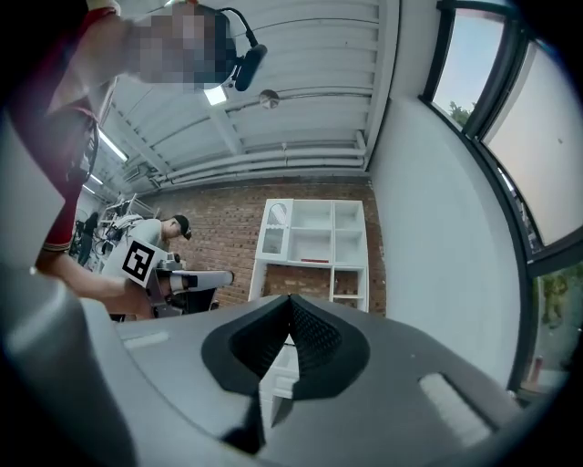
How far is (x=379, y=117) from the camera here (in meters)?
1.11

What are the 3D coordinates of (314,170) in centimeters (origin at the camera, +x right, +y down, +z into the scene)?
(31.6, -83.0, 180.0)

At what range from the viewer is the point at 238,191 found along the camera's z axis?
2.09 metres

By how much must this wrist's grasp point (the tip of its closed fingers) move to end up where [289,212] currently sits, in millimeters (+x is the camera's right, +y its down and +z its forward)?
(-19, -228, 1275)

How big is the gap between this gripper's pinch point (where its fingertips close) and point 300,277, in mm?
1404

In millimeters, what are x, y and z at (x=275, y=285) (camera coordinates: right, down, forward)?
(-178, 599, 1442)

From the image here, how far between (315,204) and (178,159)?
2.92 m

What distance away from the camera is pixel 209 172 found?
2.00 metres

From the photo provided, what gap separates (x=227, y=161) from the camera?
5.802 ft

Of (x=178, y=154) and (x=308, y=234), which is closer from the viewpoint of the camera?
(x=308, y=234)

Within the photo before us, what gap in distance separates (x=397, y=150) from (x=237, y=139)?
2078 mm

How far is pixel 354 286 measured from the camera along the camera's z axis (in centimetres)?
129.4

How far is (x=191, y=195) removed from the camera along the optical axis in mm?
2313

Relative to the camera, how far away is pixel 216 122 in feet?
4.54

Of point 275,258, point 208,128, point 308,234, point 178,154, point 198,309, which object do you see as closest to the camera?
point 198,309

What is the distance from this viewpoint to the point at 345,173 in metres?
1.85

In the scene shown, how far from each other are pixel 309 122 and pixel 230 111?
1063 millimetres

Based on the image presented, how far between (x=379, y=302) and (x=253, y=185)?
7.445ft

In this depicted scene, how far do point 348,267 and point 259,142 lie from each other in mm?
2085

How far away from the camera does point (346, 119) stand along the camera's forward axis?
141.1 centimetres

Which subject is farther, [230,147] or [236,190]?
[236,190]

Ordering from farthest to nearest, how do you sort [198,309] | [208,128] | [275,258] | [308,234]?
[208,128]
[308,234]
[275,258]
[198,309]

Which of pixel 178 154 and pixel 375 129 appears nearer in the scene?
pixel 375 129

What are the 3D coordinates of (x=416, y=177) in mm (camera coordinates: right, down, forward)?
(972, -411, 816)

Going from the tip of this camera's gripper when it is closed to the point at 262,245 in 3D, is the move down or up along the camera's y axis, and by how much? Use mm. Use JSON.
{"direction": "down", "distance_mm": 96}

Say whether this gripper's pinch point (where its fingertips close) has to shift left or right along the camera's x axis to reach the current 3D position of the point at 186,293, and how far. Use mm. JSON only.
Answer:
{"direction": "left", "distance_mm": 178}

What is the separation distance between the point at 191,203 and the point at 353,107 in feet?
9.69
